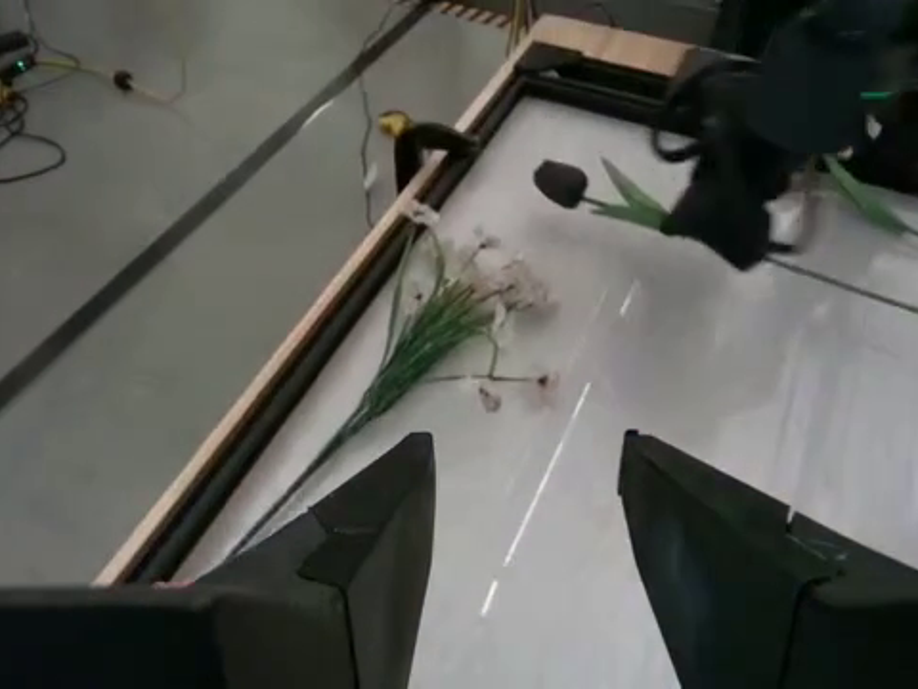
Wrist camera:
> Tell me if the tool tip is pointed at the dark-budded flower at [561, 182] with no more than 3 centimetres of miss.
No
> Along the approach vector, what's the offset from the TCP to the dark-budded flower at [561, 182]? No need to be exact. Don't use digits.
Forty-three centimetres
